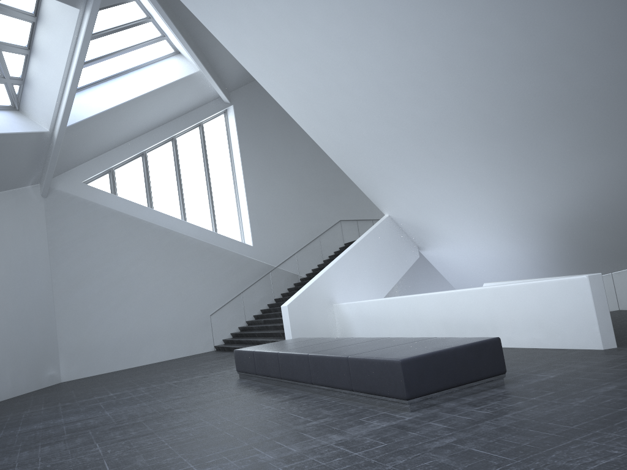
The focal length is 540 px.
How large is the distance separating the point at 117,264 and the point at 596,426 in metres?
15.9

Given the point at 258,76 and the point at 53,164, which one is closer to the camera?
the point at 258,76

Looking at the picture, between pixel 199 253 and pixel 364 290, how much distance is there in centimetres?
677

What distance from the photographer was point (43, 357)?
15272 mm

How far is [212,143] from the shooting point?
21.9 metres

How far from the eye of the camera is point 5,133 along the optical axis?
1318 centimetres

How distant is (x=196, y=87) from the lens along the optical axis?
19.8m

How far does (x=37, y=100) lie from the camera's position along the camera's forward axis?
47.9 feet

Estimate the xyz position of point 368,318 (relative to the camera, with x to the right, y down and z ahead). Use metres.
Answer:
(1.37, 2.07, 13.44)

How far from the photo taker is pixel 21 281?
48.7 ft

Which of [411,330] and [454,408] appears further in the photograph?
[411,330]

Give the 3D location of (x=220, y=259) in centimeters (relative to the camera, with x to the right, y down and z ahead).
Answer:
(-351, 91, 2040)

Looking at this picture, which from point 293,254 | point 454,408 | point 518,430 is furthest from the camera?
point 293,254

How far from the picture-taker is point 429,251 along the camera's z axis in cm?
1925

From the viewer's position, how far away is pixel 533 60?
27.1 ft

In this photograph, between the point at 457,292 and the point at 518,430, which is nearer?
the point at 518,430

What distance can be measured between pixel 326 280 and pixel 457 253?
5254 mm

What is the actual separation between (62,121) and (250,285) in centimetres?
923

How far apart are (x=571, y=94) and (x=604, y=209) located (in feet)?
10.9

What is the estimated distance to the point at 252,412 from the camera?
7159 mm

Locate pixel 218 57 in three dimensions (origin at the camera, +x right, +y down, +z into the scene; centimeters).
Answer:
(-341, -637, 1945)

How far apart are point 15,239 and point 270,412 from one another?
36.7ft

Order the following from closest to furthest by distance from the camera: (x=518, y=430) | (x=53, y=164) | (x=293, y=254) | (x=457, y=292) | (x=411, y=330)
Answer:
(x=518, y=430) < (x=457, y=292) < (x=411, y=330) < (x=53, y=164) < (x=293, y=254)
